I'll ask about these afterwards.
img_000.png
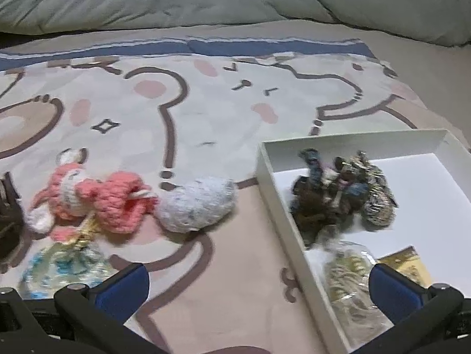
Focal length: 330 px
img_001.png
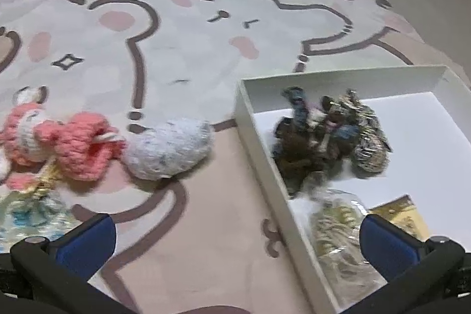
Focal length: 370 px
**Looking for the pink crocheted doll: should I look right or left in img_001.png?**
left

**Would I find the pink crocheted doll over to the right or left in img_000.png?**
left

